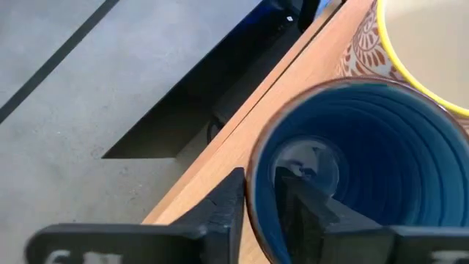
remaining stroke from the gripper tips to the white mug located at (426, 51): 112 mm.
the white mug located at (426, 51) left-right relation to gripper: Right.
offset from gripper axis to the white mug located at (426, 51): 148 mm to the right, 53 mm up.
